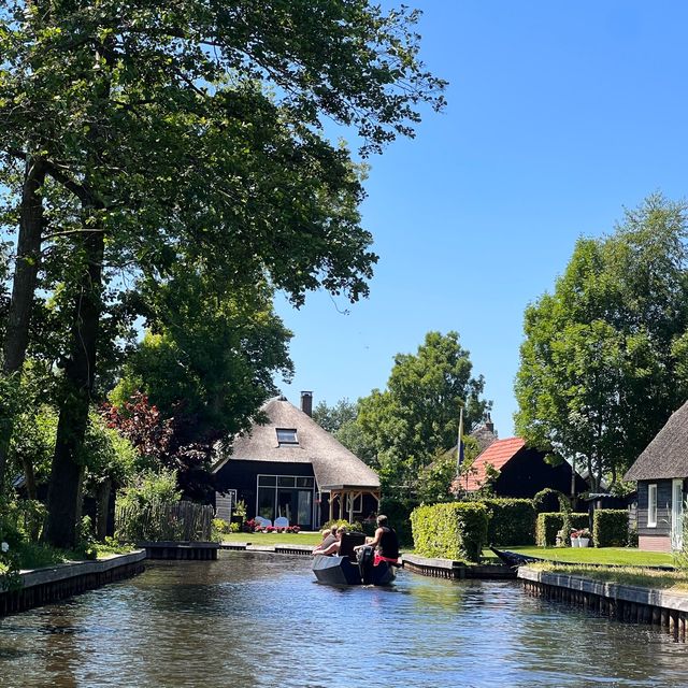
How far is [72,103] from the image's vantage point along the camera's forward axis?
67.2 feet

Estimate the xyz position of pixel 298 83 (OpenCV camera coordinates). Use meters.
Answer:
(-0.96, -5.50, 23.73)

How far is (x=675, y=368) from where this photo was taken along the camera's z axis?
5591 centimetres

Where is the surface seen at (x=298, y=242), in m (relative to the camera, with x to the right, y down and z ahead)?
(-0.96, -2.13, 23.55)

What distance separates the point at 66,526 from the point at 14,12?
41.2 ft

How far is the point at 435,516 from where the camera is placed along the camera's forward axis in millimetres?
37438

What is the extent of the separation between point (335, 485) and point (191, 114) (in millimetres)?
40366

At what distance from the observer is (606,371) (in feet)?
183

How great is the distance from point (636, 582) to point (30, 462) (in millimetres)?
15928

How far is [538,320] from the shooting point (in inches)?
2442

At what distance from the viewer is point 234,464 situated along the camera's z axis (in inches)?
2625

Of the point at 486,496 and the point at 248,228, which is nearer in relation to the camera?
the point at 248,228

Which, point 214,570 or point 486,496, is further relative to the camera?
point 486,496

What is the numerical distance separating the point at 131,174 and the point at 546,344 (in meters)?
40.8

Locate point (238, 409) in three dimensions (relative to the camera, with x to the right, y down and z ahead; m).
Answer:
(-5.25, 3.22, 55.75)

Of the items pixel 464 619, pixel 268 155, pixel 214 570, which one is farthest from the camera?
pixel 214 570

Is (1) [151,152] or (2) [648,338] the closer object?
(1) [151,152]

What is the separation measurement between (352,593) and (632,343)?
3242 centimetres

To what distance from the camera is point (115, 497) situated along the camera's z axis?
41.9 meters

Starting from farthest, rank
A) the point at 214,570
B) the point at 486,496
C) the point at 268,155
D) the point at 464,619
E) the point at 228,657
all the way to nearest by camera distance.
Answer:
the point at 486,496, the point at 214,570, the point at 268,155, the point at 464,619, the point at 228,657

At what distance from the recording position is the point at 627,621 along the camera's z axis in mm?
21547

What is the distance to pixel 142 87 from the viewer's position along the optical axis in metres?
23.2

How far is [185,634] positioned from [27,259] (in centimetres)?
923
